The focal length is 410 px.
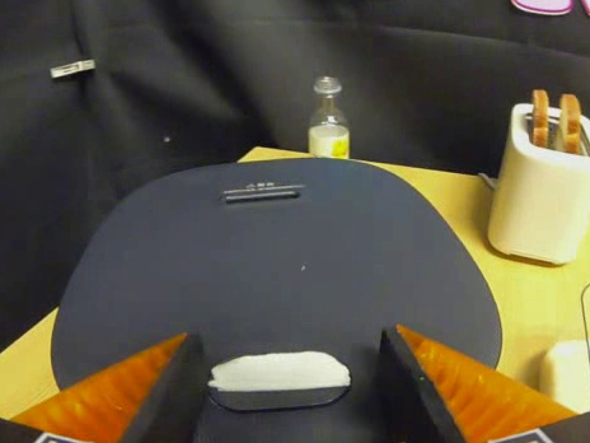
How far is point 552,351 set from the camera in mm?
296

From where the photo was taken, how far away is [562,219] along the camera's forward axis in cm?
40.2

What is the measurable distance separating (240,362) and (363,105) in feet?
2.08

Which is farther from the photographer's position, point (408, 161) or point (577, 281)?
point (408, 161)

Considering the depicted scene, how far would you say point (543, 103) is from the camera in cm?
41.1

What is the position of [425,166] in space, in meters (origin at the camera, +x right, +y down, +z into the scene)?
(0.242, -0.113, 0.720)

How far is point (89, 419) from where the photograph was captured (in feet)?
0.30

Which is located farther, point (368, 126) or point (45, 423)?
point (368, 126)

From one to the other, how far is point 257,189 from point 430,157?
0.53 m

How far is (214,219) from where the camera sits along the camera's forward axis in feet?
0.77

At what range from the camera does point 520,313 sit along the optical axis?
1.269ft

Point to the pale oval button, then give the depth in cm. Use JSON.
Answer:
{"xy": [280, 372], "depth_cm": 14.7}

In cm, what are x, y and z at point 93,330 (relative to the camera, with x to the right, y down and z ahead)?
(-9.2, 5.9, 16.6)

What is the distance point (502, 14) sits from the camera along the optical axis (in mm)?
527

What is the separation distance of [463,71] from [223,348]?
64.7cm

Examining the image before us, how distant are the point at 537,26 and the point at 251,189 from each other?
1.976 ft

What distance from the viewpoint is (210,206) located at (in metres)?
0.25

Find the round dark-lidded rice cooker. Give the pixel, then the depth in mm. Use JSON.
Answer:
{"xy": [275, 271], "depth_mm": 196}

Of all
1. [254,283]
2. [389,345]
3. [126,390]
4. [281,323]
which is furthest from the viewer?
[254,283]
